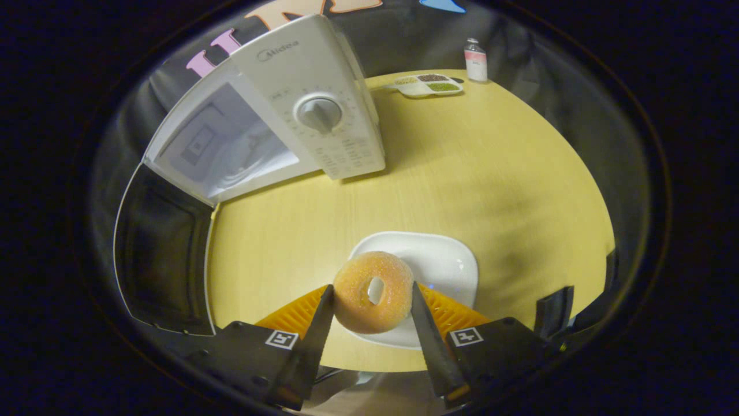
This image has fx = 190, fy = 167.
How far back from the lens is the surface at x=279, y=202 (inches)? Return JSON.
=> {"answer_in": 10.9}
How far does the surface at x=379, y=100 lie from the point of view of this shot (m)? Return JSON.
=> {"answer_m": 0.333}
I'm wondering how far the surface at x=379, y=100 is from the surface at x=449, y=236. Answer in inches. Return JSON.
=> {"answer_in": 13.8}
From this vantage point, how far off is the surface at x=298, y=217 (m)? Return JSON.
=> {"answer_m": 0.254}
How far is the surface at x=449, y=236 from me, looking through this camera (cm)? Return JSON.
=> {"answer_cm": 18.4}
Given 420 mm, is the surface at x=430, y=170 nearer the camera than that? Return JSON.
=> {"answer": true}
